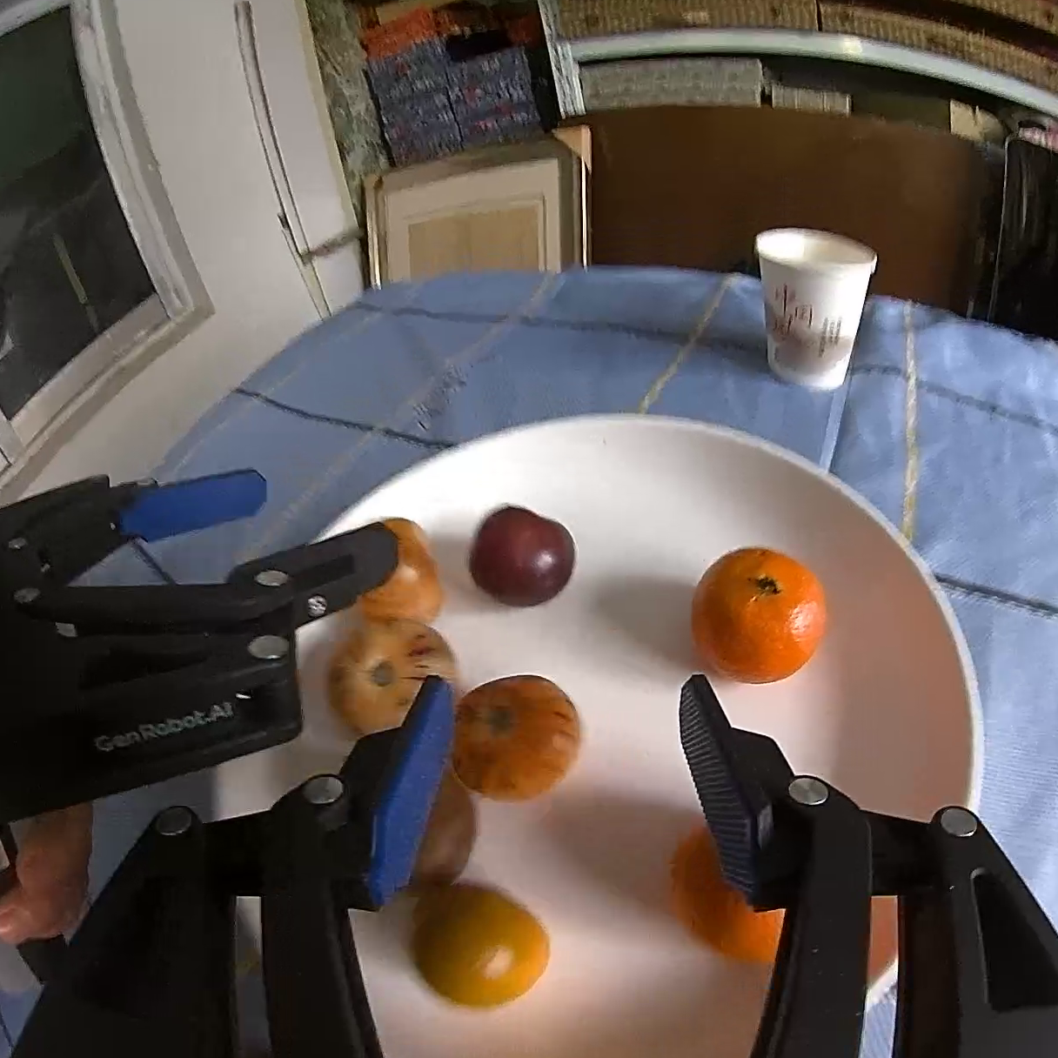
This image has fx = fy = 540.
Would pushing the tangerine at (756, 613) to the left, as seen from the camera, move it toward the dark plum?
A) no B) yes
B
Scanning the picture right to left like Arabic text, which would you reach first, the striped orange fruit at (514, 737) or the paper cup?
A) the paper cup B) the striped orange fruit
A
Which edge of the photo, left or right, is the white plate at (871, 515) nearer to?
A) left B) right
B
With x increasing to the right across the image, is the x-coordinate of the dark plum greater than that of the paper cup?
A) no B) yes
A
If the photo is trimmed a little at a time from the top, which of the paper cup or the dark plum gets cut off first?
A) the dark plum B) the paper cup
B
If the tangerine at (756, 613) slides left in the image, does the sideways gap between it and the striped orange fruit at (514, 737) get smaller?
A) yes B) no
A
